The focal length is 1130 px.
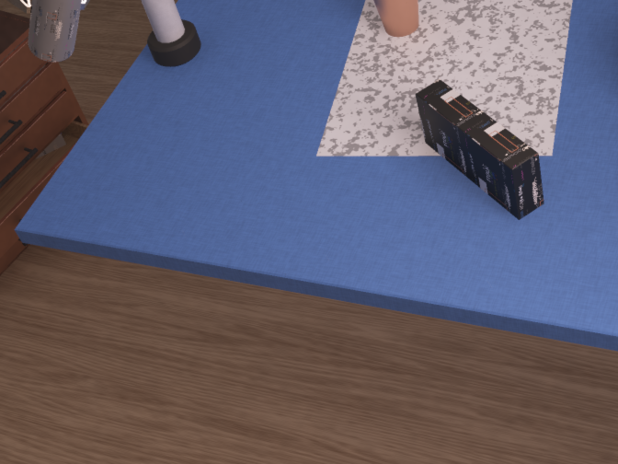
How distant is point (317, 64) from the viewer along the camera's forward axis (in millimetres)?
1573

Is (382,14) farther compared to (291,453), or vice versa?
(291,453)

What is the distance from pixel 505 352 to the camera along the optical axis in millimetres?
2330

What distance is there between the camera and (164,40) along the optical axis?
1628 mm

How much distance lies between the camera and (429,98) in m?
1.35

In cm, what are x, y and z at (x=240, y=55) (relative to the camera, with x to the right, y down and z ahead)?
(-9.9, -25.3, 162.8)

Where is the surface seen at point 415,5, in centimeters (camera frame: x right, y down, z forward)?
(14.5, -30.7, 154.3)

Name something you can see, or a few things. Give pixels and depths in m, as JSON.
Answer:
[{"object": "box", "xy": [481, 148], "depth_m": 1.277}]

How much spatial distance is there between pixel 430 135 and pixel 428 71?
155 millimetres

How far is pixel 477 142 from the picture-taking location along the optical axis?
127.7cm

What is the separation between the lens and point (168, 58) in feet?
5.35

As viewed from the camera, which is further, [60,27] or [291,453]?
[291,453]

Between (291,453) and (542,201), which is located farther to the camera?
(291,453)

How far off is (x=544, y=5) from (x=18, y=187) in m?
1.71

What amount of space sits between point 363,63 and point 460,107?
10.41 inches

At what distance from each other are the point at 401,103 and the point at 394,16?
0.14 meters

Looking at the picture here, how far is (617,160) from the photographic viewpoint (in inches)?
52.12

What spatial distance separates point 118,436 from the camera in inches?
94.84
